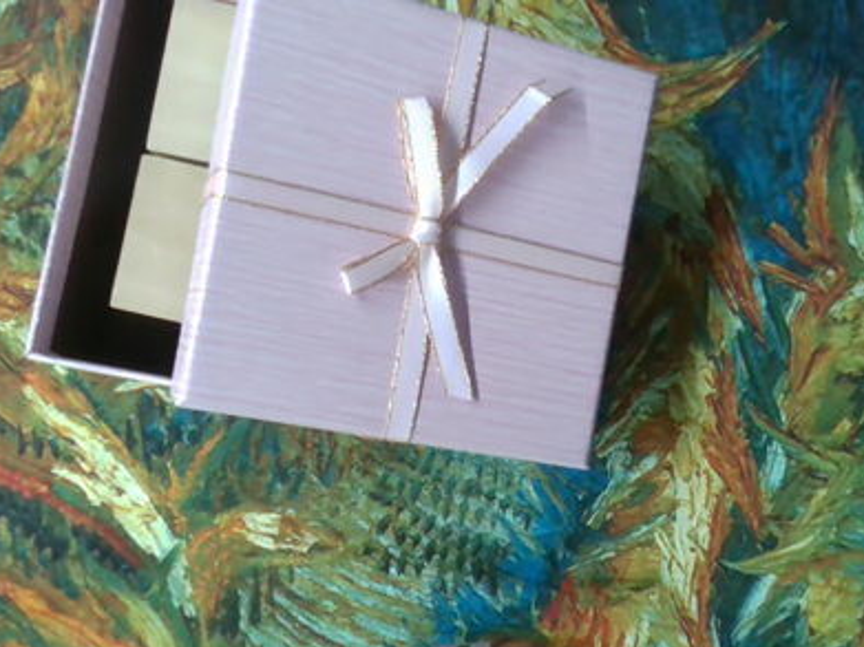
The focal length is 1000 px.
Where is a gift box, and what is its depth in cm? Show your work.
Pixel: (394, 312)
Endpoints: (70, 162), (620, 262)
Apparent span = √((620 − 70)² + (262 − 162)²) = 559 px
True span ≈ 20.5 cm
Distance = focal length × true span / apparent span = 1000 × 20.5 / 559 = 36.7 cm
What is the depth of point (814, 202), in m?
0.43
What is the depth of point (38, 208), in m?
0.42
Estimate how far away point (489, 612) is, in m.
0.42
